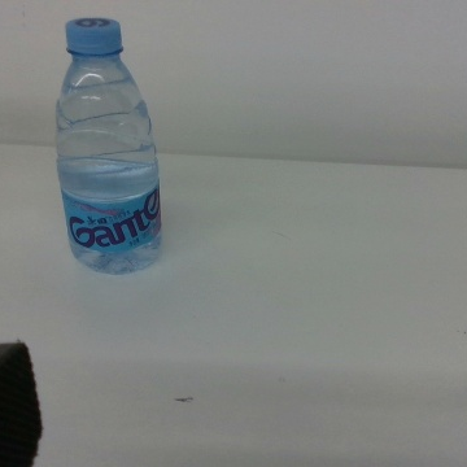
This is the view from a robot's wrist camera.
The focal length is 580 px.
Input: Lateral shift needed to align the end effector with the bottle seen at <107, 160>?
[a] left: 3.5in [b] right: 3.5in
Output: a
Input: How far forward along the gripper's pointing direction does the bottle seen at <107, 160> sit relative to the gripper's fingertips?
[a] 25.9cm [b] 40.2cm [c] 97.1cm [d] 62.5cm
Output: a
